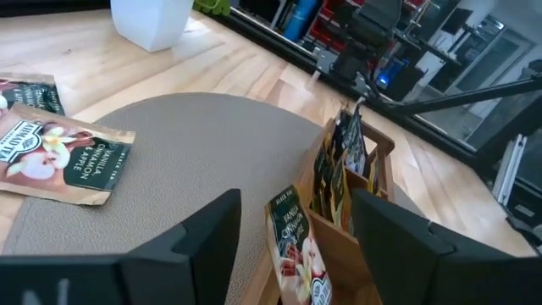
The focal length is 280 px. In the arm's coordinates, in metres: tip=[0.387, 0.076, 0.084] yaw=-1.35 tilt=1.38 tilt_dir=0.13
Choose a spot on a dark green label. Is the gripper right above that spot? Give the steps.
Dark green label: pixel (93, 169)
Where the gripper would land: (278, 231)
Error right in the image ≈ -0.101 m
Error up in the image ≈ 0.057 m
Image right, in the arm's axes = (cos(yaw), sin(yaw)) = (cos(-1.35), sin(-1.35)) = (0.219, -0.976)
Image up, in the arm's axes = (-sin(yaw), cos(yaw)) = (0.976, 0.219)
Move = error right × image right + error up × image up = -0.101 × (0.219, -0.976) + 0.057 × (0.976, 0.219) = (0.034, 0.111) m
New position = tip + move = (0.387, 0.076) + (0.034, 0.111) = (0.421, 0.187) m
Length of the move = √(0.034² + 0.111²) = 0.116 m
Lined up (within 0.02 m)? 0.116 ≥ 0.02, so no
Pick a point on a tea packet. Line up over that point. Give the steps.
Tea packet: pixel (29, 89)
Where the gripper would land: (278, 231)
Error right in the image ≈ -0.176 m
Error up in the image ≈ 0.112 m
Image right, in the arm's axes = (cos(yaw), sin(yaw)) = (cos(-1.35), sin(-1.35)) = (0.219, -0.976)
Image up, in the arm's axes = (-sin(yaw), cos(yaw)) = (0.976, 0.219)
Move = error right × image right + error up × image up = -0.176 × (0.219, -0.976) + 0.112 × (0.976, 0.219) = (0.071, 0.196) m
New position = tip + move = (0.387, 0.076) + (0.071, 0.196) = (0.458, 0.272) m
Length of the move = √(0.071² + 0.196²) = 0.208 m
Lined up before the move (within 0.02 m)? 0.208 ≥ 0.02, so no
